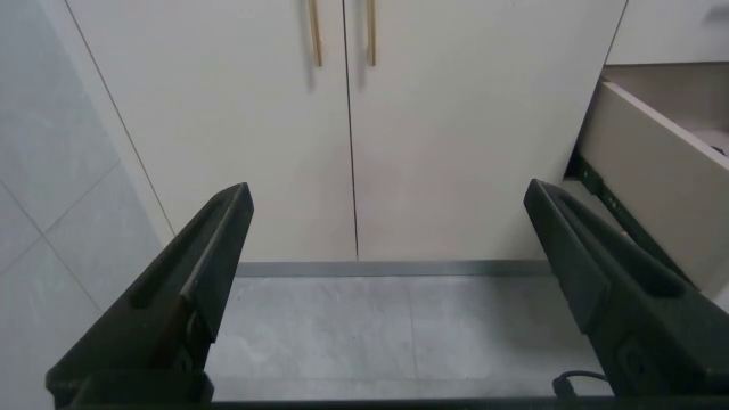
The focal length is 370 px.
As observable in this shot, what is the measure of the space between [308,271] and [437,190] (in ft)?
1.353

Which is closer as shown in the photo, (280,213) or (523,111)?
(523,111)

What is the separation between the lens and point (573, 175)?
720 mm

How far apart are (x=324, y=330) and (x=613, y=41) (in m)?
0.786

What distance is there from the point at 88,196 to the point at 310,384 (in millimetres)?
542

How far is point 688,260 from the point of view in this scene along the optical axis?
18.24 inches

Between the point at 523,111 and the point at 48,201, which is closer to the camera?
the point at 48,201

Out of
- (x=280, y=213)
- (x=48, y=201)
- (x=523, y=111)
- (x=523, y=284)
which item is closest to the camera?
(x=48, y=201)

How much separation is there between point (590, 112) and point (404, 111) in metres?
0.335

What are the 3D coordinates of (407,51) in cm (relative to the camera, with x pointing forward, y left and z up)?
(57.7, -7.1, 25.1)

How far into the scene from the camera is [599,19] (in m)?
0.548

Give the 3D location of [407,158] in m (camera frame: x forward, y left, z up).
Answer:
(0.702, -0.086, 0.099)

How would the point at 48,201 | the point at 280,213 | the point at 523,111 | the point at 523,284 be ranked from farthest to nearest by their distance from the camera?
the point at 523,284
the point at 280,213
the point at 523,111
the point at 48,201

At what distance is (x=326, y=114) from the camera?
642mm

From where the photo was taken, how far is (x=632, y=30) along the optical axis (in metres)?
0.558

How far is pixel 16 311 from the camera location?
0.472 m

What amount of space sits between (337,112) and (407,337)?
0.524 meters

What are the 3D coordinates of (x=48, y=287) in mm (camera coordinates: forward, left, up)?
(520, 452, -111)

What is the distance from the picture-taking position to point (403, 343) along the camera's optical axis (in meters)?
0.830

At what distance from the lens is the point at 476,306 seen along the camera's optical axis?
2.931 ft

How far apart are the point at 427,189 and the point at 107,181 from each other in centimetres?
59.5

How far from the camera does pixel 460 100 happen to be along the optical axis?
0.629 m

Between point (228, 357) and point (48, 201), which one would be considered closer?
point (48, 201)
